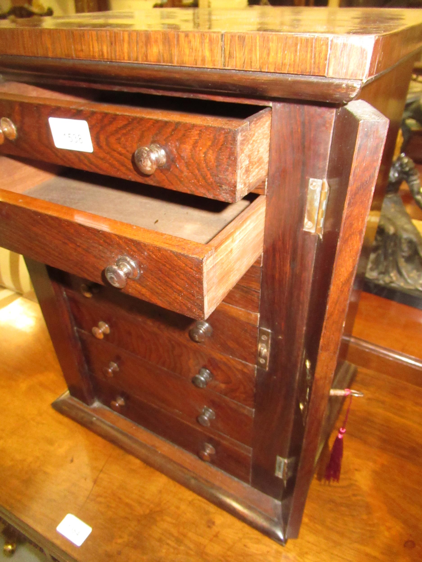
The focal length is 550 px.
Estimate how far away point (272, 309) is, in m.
0.446
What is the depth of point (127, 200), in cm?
48.7
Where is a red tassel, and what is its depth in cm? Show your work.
Position in the image: (336, 452)
Edge pixels: (330, 481), (351, 395)
Size in pixels = √((351 − 330)² + (481 − 395)²) = 89 px
True size ≈ 9.0 cm
Depth = focal length × true size / size in pixels = 550 × 9.0 / 89 = 55.6 cm
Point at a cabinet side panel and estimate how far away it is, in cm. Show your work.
Position in the image: (342, 266)
Edge pixels: (291, 535), (362, 100)
Size in pixels = √((362 − 291)² + (535 − 100)²) = 441 px
True size ≈ 29.5 cm
Depth = focal length × true size / size in pixels = 550 × 29.5 / 441 = 36.8 cm
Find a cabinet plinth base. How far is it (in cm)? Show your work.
Position in the image: (180, 466)
Edge pixels: (60, 397), (281, 525)
Size in pixels = √((281 − 60)² + (525 − 397)²) = 255 px
True size ≈ 28.4 cm
Depth = focal length × true size / size in pixels = 550 × 28.4 / 255 = 61.3 cm
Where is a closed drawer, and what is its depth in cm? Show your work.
Position in the image: (162, 326)
Edge pixels: (71, 309), (257, 343)
Size in pixels = √((257 − 71)² + (343 − 309)²) = 189 px
True size ≈ 18.2 cm
Depth = focal length × true size / size in pixels = 550 × 18.2 / 189 = 53.0 cm
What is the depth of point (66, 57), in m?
0.404
